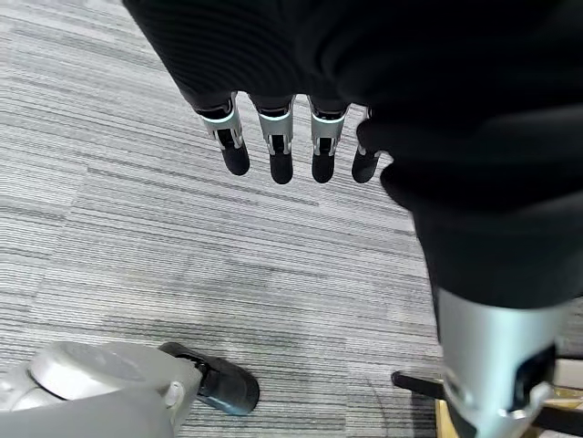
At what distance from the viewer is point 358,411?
520 mm

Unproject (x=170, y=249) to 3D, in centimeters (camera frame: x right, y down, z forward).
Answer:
(-22.8, 2.6, 51.3)

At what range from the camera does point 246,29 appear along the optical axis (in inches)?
2.60

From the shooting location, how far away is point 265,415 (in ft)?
1.578

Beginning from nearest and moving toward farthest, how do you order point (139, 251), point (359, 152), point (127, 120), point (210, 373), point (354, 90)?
point (354, 90) → point (359, 152) → point (210, 373) → point (139, 251) → point (127, 120)

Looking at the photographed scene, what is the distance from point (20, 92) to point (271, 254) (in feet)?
1.817

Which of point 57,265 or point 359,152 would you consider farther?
point 57,265

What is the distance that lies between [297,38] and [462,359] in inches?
3.40

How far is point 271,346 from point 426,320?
334mm

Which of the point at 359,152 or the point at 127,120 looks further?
the point at 127,120

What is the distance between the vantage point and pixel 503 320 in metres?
0.062

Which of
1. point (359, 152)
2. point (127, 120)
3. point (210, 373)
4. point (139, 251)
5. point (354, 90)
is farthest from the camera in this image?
point (127, 120)

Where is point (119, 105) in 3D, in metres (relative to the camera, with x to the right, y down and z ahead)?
(-0.354, -0.258, 0.570)

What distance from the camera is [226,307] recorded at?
51.0 cm

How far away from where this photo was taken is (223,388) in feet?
1.452

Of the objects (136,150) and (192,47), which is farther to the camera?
(136,150)

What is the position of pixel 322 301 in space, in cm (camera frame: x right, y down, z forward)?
(4.7, 13.0, 56.0)

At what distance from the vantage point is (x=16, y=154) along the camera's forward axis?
0.493 m

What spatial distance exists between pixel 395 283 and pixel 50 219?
652 millimetres

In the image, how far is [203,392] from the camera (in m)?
0.431

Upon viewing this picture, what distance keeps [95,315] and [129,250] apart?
4.44 inches

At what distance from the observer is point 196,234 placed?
0.534 meters
